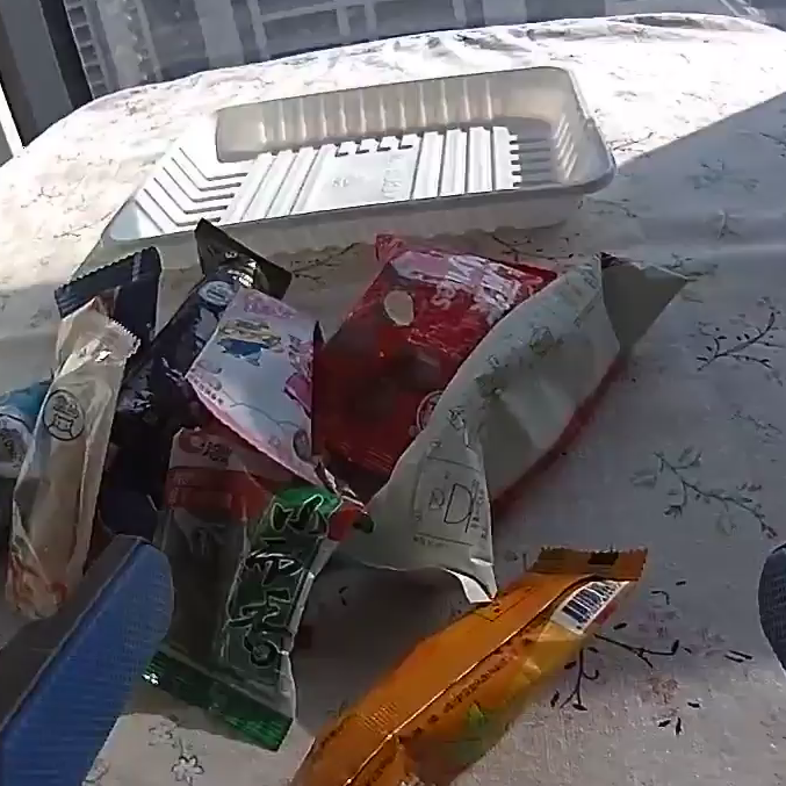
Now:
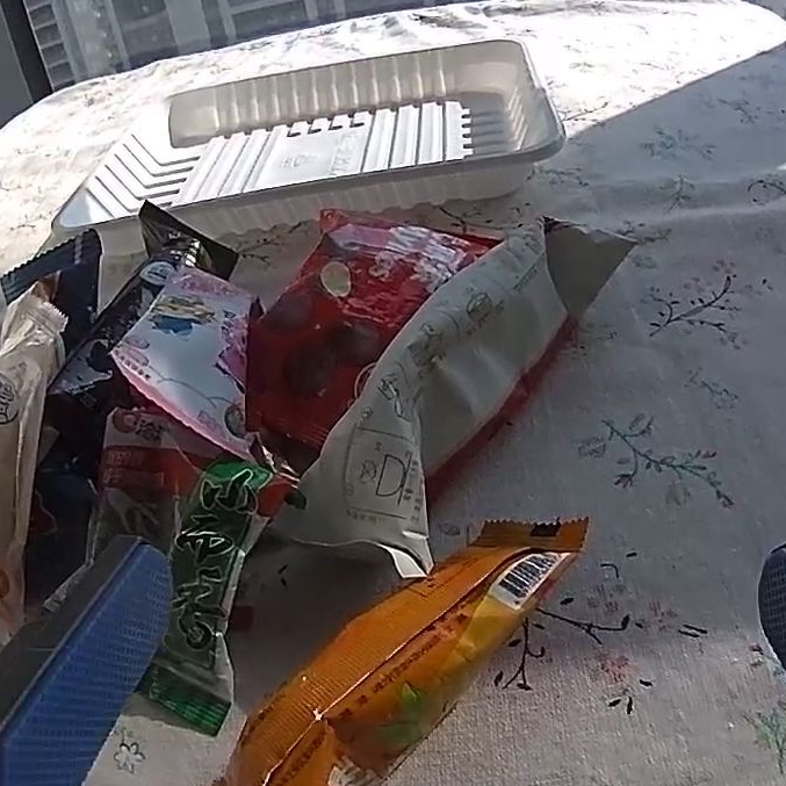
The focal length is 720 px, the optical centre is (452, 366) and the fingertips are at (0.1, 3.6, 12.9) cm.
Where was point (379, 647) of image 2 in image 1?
[447, 669]
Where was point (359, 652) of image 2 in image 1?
[428, 674]
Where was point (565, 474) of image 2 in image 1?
[619, 504]
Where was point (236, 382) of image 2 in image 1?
[303, 407]
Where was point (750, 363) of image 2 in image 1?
out of view
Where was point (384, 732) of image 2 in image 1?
[451, 749]
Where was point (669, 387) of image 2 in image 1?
[716, 420]
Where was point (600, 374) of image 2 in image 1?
[651, 407]
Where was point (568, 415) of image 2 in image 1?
[620, 446]
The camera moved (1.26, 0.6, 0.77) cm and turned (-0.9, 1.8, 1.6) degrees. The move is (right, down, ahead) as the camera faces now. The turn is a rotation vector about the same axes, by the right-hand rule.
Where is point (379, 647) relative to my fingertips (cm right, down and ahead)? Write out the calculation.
Match in image 1: (447, 669)
Lens distortion: too large to triangulate
Depth by eye ~ 15.4 cm
Right of the camera ~ -1.7 cm
Down from the camera ~ 6.4 cm
From the fingertips = (right, down, depth) - fingertips = (-1.7, 6.4, 15.4) - (0.1, 3.6, 12.9) = (-1.8, 2.8, 2.5) cm
Between the fingers? no
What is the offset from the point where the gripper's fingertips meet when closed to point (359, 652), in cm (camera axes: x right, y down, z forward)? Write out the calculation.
Match in image 1: (428, 674)
Lens distortion: too large to triangulate
Depth by eye ~ 15.4 cm
Right of the camera ~ -2.1 cm
Down from the camera ~ 6.5 cm
From the fingertips = (right, down, depth) - fingertips = (-2.1, 6.5, 15.4) - (0.1, 3.6, 12.9) = (-2.2, 2.9, 2.5) cm
Between the fingers? no
